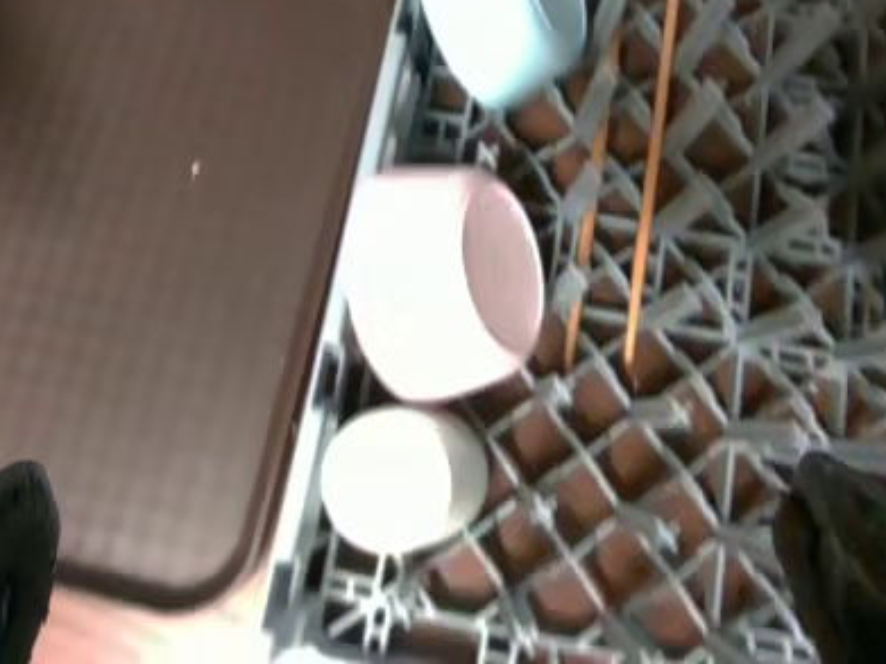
L/R of the brown serving tray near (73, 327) w.r.t. gripper: left
fingertips to the brown serving tray along approach axis (cm): 31
